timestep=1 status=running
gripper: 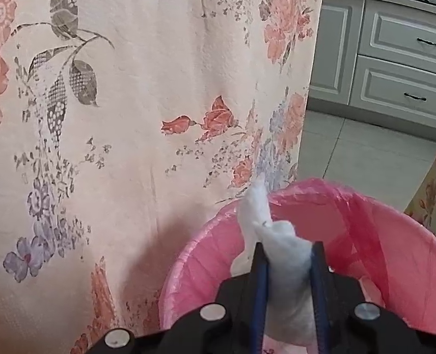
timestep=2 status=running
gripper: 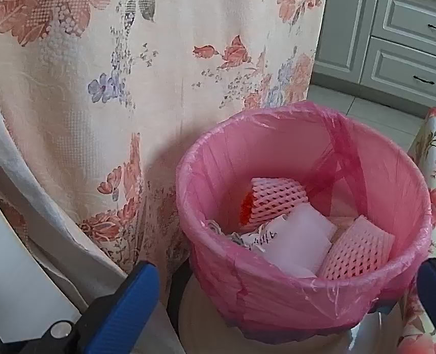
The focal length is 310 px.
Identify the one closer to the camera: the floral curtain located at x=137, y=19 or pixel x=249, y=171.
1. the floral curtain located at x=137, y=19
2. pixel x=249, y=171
1

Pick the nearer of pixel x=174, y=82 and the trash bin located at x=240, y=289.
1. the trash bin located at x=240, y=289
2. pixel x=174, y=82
1

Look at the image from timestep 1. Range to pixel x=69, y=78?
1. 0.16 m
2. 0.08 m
1

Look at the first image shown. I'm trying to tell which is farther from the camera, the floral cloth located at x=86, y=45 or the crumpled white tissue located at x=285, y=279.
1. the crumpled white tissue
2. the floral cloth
2

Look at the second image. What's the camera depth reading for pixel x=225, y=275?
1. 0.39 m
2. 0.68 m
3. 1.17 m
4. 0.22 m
4

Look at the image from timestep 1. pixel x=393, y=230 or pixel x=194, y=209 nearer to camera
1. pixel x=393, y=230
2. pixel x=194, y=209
1

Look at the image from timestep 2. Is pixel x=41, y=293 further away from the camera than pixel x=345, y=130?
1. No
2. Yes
1

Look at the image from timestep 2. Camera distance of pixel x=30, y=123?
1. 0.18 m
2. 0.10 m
1

